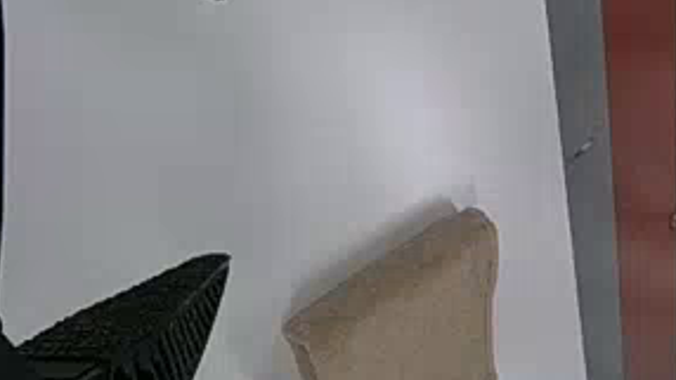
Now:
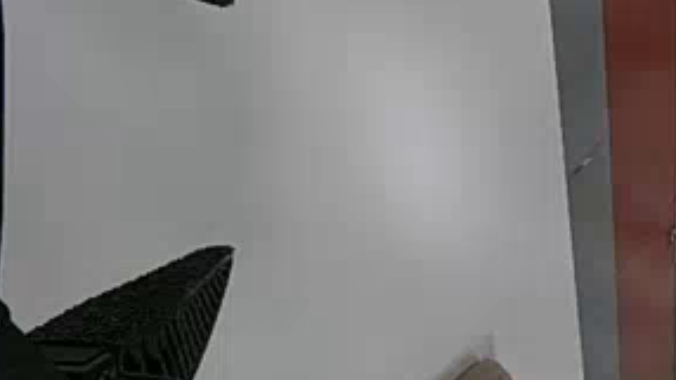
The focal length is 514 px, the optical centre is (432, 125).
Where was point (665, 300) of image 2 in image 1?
[667, 286]
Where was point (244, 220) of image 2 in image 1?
[226, 170]
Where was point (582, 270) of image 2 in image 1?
[584, 255]
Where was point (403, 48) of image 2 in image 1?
out of view
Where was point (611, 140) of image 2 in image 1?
[610, 125]
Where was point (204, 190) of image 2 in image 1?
[182, 135]
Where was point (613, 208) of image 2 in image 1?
[614, 194]
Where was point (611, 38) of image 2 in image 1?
[609, 22]
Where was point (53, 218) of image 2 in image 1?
[22, 157]
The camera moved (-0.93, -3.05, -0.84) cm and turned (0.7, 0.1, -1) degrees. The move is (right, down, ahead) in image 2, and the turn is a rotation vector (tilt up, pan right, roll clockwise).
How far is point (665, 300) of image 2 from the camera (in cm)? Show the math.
In image 1: (667, 286)
Lens distortion: small
Corrected for the turn = (667, 286) rotated by (-0.7, -0.1, 1) degrees = (664, 297)
Shift in y = 297 - 300 = -3 px, too small to triangulate
Depth ≈ 348.4 cm
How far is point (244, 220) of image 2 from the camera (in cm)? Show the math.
In image 1: (226, 170)
Lens distortion: small
Corrected for the turn = (226, 170) rotated by (-0.7, -0.1, 1) degrees = (224, 173)
Shift in y = 173 - 220 = -47 px
Pixels from centre = 173 - 125 = 48 px
Depth = (focal length × move down - pixels from centre × move ahead) / shift = (514 × (-3.05) - 48 × (-0.84)) / (-47) = (-1567.7 - (-40.32)) / (-47) = -1527.38 / (-47) = 32.5 cm
